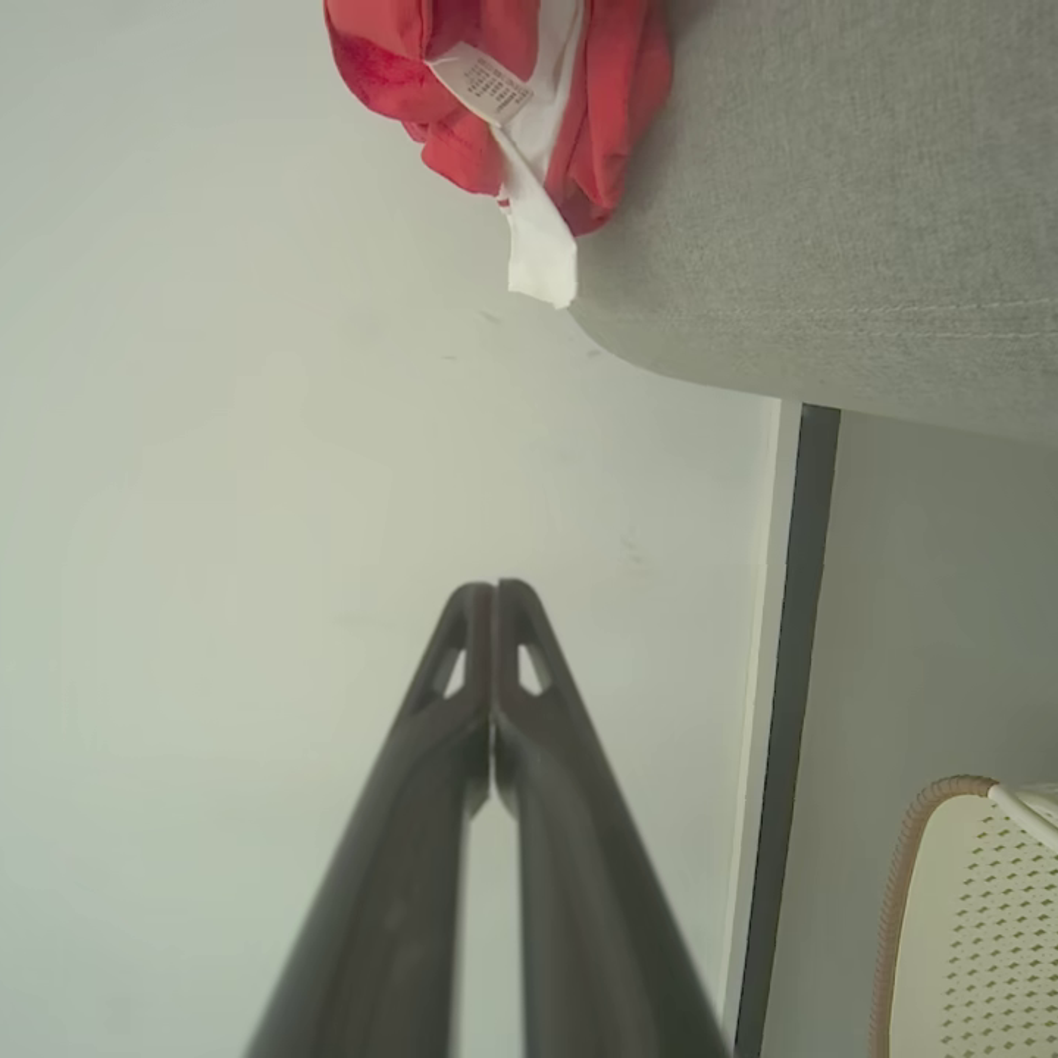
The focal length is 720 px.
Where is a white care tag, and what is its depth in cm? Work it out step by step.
Position in the image: (469, 71)
Edges: (448, 50), (515, 113)
Apparent size = √((515 - 448)² + (113 - 50)²) = 92 px
True size ≈ 2.8 cm
Distance = focal length · true size / apparent size = 720 · 2.8 / 92 = 21.9 cm
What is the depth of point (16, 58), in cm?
46.2
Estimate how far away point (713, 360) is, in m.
0.288
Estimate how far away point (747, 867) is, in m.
0.788
